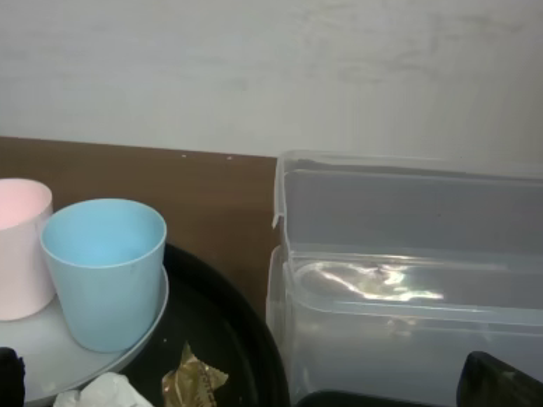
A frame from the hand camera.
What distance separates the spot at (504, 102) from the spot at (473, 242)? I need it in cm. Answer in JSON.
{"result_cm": 24.9}

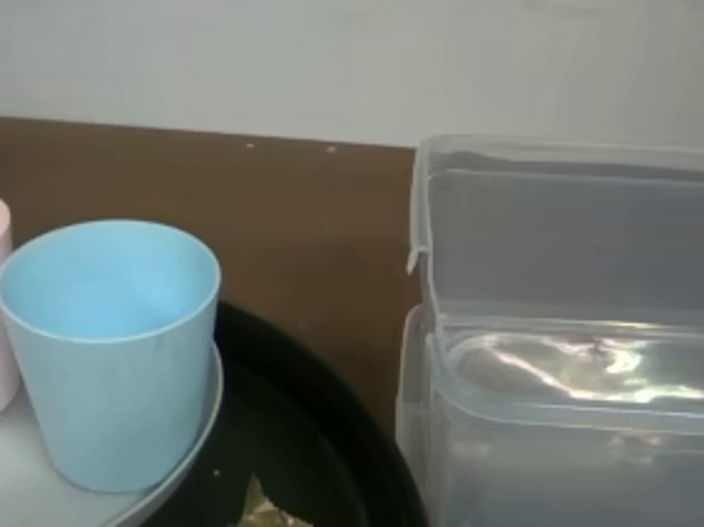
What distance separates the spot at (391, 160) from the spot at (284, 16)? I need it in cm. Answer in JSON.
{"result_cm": 13.3}

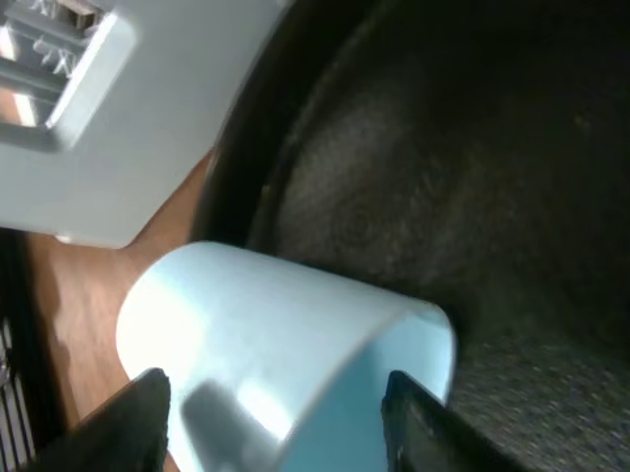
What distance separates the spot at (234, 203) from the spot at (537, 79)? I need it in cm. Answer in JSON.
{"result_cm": 11.4}

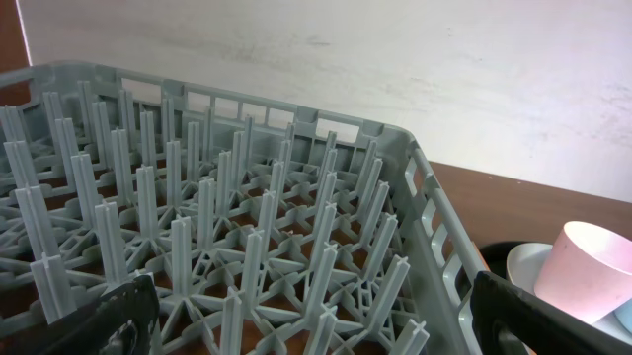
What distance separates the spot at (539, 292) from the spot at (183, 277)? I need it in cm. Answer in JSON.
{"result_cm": 35.6}

